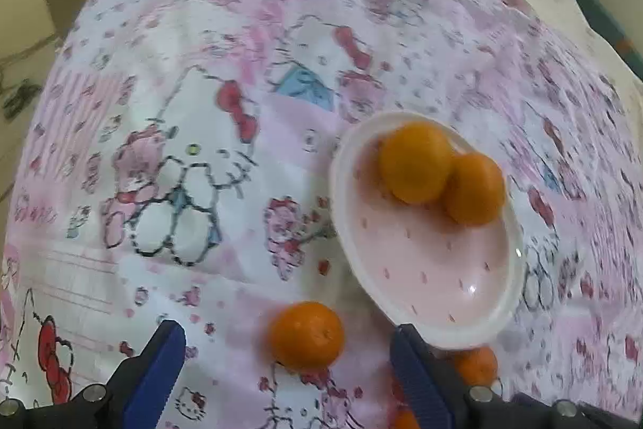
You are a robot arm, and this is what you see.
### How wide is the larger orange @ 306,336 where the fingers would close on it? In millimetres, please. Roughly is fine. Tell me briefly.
Probably around 42 mm.

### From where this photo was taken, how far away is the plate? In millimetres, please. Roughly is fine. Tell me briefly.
It's about 240 mm away.

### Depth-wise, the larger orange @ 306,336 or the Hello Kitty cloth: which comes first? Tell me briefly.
The larger orange sits closer.

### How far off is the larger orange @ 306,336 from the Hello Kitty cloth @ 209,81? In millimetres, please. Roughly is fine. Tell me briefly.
Roughly 177 mm.

